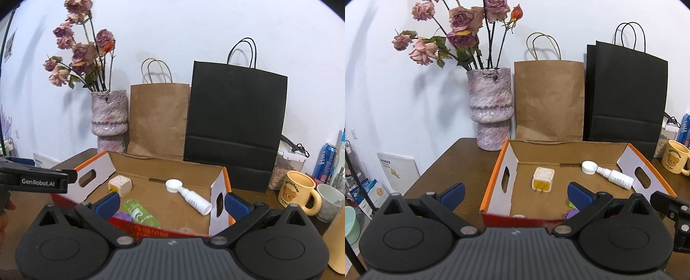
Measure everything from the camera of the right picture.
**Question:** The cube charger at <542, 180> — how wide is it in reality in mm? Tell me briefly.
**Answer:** The width of the cube charger at <542, 180> is 41 millimeters.

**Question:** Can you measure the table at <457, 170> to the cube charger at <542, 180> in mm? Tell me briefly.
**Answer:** distance from the table at <457, 170> to the cube charger at <542, 180> is roughly 228 millimeters

